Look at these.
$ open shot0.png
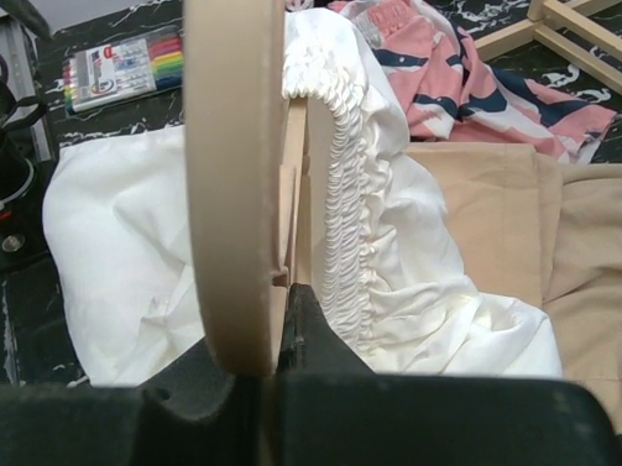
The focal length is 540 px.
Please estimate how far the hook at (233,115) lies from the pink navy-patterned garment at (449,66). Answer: 497mm
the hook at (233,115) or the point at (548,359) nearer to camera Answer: the hook at (233,115)
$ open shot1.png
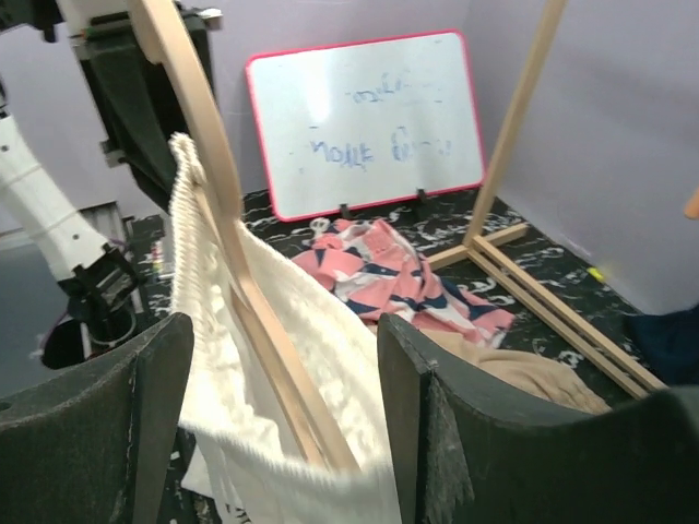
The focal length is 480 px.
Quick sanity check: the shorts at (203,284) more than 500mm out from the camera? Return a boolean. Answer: false
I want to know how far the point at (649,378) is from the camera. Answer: 638mm
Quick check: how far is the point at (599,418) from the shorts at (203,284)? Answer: 212mm
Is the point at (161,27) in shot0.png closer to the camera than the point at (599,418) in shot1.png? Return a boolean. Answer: false
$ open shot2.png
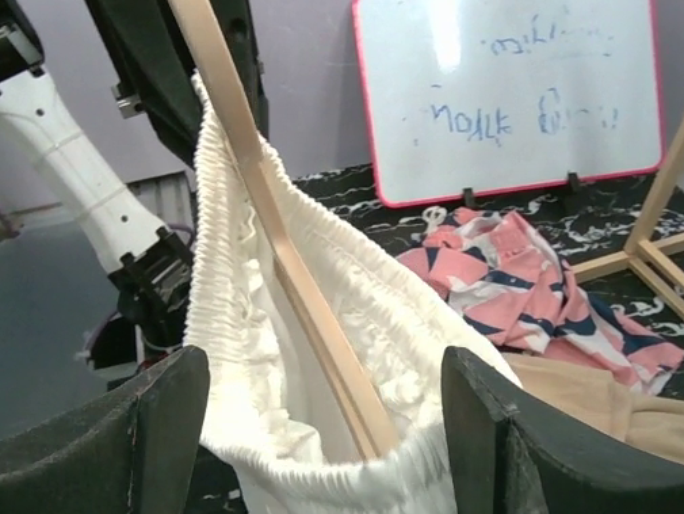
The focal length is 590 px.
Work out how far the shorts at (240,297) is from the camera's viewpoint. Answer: 222mm
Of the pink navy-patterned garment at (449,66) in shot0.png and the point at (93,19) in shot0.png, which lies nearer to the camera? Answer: the pink navy-patterned garment at (449,66) in shot0.png
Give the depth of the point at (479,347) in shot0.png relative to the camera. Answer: 286mm
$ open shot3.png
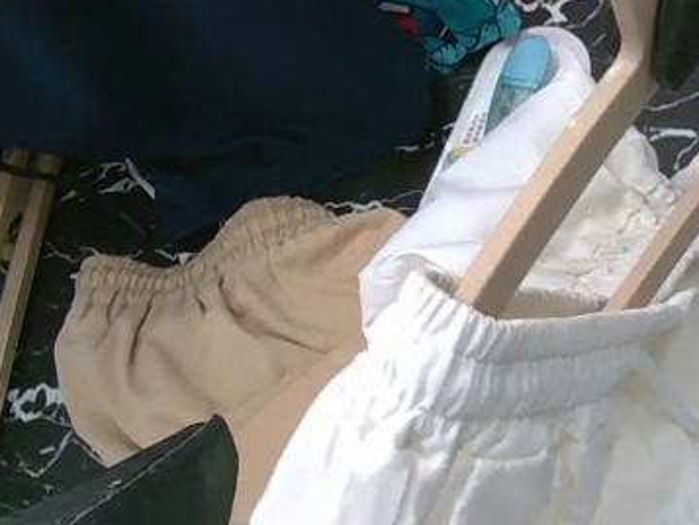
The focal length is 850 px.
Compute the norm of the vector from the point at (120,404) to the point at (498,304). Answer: 340mm
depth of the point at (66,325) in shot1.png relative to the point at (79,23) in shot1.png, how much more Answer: 428mm
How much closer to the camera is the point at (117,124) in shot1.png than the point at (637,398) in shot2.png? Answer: 311mm
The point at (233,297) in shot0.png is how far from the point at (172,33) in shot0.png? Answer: 657mm
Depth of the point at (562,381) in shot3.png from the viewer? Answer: 226mm
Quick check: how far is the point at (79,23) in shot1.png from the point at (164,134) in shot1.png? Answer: 67mm
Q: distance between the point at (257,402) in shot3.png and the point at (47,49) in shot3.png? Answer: 213mm
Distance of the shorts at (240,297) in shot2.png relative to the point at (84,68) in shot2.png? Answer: 699mm
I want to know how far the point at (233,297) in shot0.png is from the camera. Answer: 62mm
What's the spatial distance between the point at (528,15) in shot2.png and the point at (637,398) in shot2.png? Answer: 534mm
